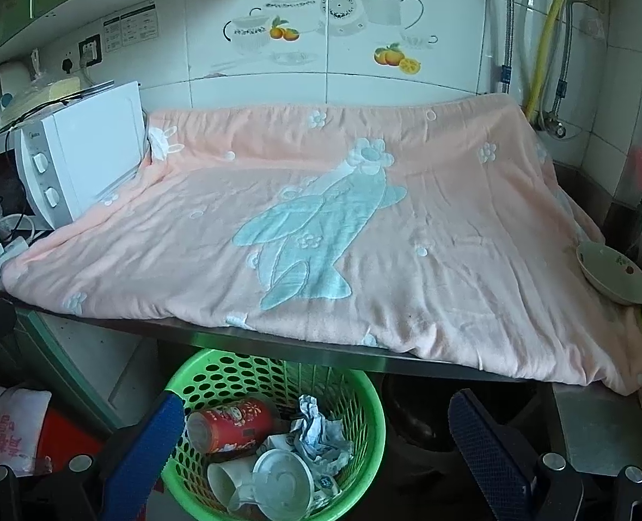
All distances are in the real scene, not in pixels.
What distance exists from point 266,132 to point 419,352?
57.6 centimetres

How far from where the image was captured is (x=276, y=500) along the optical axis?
1.063ft

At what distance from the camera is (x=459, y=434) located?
0.309 ft

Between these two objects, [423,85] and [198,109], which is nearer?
[423,85]

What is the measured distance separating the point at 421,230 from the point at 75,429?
797 mm

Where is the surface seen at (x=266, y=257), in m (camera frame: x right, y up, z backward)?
(-0.077, 0.005, -0.475)

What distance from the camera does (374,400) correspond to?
0.361 meters

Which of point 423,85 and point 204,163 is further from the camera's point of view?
point 204,163

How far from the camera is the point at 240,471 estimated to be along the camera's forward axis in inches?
13.71

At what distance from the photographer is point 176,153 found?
747 millimetres

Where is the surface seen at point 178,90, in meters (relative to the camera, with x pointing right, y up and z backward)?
(-0.342, 0.431, -0.698)

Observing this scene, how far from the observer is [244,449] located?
1.279 feet

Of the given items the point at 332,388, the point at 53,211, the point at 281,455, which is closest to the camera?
the point at 281,455

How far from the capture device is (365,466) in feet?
0.982

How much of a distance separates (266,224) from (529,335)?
1.386 feet

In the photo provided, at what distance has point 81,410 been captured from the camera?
0.608 metres

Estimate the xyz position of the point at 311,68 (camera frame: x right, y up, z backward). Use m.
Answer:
(-0.019, 0.424, -0.650)

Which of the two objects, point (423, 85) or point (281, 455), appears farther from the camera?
point (423, 85)

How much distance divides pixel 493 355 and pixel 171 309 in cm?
36.4

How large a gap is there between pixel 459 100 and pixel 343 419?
0.665 m

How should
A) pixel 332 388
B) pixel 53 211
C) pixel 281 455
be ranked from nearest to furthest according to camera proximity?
pixel 281 455 → pixel 332 388 → pixel 53 211

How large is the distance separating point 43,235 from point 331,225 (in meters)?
0.615

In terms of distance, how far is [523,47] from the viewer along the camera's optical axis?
0.519 m
